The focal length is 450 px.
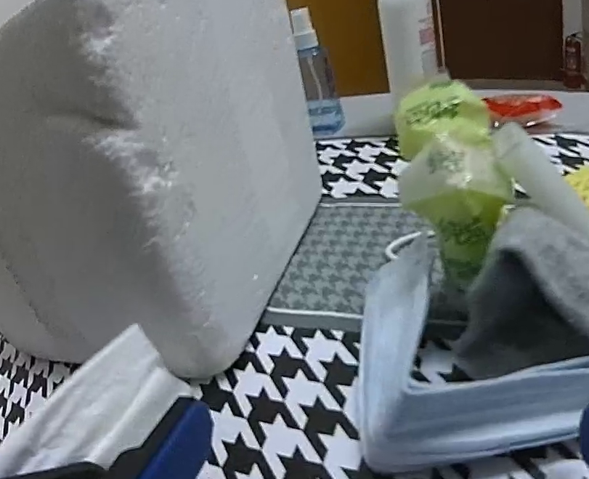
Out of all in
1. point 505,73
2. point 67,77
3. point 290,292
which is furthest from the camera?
point 505,73

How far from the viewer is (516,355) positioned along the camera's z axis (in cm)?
13.4

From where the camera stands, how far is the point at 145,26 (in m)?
0.133

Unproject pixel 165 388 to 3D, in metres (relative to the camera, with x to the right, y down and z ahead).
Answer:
(-0.046, 0.049, 0.143)

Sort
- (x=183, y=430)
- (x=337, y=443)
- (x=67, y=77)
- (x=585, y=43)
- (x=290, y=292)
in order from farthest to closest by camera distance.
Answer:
(x=585, y=43) > (x=290, y=292) > (x=337, y=443) > (x=67, y=77) > (x=183, y=430)

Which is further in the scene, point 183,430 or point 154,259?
point 154,259

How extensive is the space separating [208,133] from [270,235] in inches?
2.71

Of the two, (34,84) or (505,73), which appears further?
(505,73)

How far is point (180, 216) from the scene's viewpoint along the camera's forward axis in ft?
0.512

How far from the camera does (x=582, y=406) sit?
0.348 feet

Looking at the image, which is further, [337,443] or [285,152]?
[285,152]

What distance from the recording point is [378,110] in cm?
47.0

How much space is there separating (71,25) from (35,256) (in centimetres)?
10.2

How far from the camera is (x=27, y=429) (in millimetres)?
105

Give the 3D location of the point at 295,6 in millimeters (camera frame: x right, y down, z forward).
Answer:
(-33, -775, 1346)

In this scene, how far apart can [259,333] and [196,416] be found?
10.2 centimetres

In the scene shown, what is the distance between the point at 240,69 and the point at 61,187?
9.6 cm

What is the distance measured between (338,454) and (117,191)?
0.114 m

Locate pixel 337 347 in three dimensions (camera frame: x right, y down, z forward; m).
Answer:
(0.017, 0.045, 0.184)

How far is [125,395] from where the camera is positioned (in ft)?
0.428

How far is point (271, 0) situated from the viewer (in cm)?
22.4

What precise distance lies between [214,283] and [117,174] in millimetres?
61

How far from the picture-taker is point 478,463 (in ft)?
0.393
